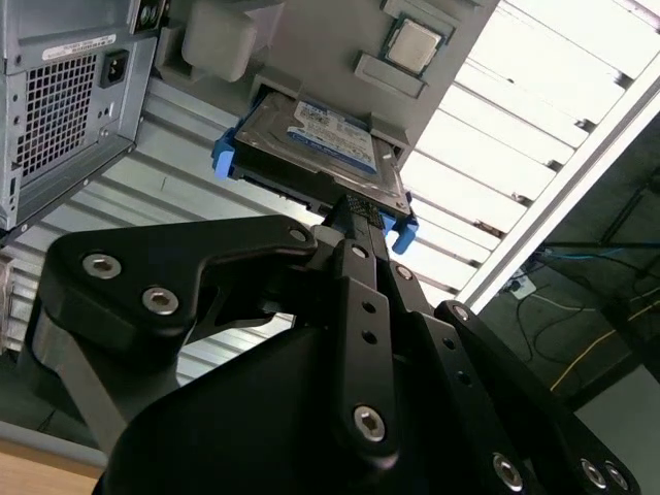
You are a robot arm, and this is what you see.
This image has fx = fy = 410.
Query: Depth reading at the spot at 124,99?
Result: Around 33.2 centimeters.
Query: Depth reading at the disk @ 315,144?
Result: Maybe 24.3 centimeters.
Query: Distance between the spot at 84,163 and the disk @ 315,144 please
Result: Approximately 18.1 centimeters.
Query: How far does the camera sit from the spot at 80,182?
Result: Roughly 28.8 centimeters from the viewpoint.
Query: Which of the spot at 287,460 and the spot at 84,163 is at the front, depth-wise?
Result: The spot at 287,460 is closer to the camera.
Query: The spot at 594,260 and the spot at 196,74: which one is nearer to the camera?
Result: The spot at 196,74 is nearer the lens.
Query: How far is the spot at 287,460 located from the spot at 124,99?
Result: That's roughly 35.1 centimeters.
Query: Depth to the spot at 358,256, please.
Result: About 11.9 centimeters.
